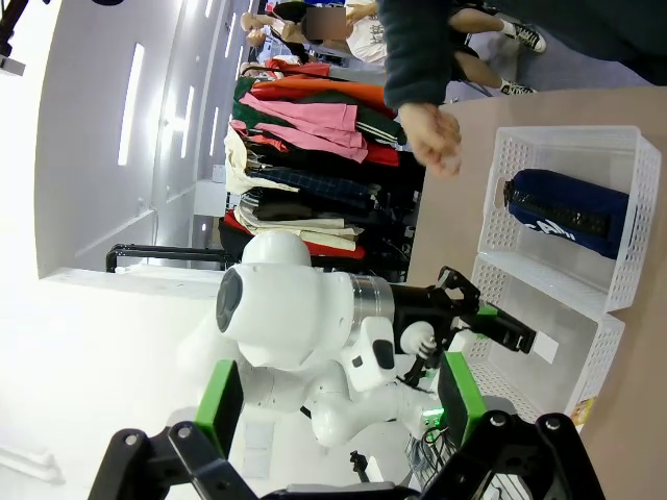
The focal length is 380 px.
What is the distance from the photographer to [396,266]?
256.1cm

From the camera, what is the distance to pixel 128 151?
120.38 inches

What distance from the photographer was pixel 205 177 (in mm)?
5924

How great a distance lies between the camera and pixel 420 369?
0.36 meters

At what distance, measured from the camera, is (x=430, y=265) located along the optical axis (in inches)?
36.54

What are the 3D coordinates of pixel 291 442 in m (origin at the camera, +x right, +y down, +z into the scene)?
(-0.285, 1.213, 2.260)

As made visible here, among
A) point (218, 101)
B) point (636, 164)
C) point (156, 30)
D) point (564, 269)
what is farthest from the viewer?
point (218, 101)

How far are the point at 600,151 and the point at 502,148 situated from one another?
174 millimetres

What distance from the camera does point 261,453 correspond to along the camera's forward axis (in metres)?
2.26

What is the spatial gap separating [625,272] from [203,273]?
7.604 feet

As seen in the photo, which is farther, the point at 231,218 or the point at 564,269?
the point at 231,218

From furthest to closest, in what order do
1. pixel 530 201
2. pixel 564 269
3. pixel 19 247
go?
pixel 19 247
pixel 564 269
pixel 530 201

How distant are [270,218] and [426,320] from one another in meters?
1.69

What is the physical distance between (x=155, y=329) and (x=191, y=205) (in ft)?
13.41

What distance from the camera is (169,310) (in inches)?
72.09

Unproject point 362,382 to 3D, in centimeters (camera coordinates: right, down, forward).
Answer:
(2.9, 13.5, 38.8)

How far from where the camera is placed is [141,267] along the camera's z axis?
2232mm

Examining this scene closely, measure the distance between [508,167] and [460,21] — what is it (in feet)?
4.62

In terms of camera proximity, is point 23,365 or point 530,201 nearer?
point 530,201

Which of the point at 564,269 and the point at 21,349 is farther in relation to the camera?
the point at 21,349

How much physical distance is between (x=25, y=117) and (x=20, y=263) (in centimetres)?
86.9

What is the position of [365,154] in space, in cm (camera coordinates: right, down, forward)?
(15.2, -51.1, 183.7)

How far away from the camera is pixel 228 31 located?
5553mm
